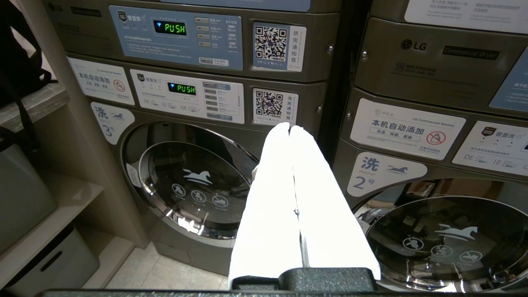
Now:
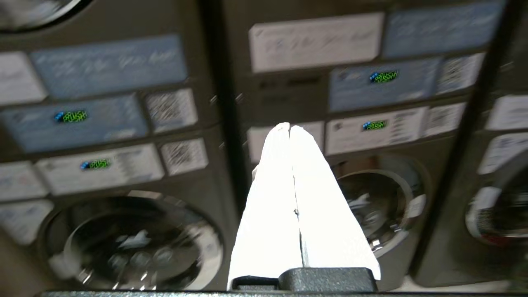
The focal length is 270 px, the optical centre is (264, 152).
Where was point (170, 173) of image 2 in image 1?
[253, 122]
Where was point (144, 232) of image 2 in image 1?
[208, 174]
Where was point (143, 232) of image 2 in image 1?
[207, 173]
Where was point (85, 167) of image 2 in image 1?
[171, 88]
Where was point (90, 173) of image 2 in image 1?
[174, 96]
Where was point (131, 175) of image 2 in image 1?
[213, 111]
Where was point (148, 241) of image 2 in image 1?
[210, 181]
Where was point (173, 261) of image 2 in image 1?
[228, 209]
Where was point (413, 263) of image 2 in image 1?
out of view
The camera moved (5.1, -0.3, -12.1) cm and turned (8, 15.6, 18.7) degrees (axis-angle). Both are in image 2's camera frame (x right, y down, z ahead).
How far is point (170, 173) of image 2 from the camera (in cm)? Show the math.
In image 1: (253, 122)
Lens distortion: small
Without the rotation = (253, 122) rotated by (-8, -15.6, -18.7) degrees = (175, 177)
Parallax in x = 175 − 170 = 5 px, too small to triangulate
Depth ≈ 74.5 cm
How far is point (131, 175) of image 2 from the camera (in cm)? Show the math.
In image 1: (213, 111)
Lens distortion: small
Without the rotation = (213, 111) rotated by (-8, -15.6, -18.7) degrees = (127, 179)
Parallax in x = 127 − 131 = -4 px, too small to triangulate
Depth ≈ 72.2 cm
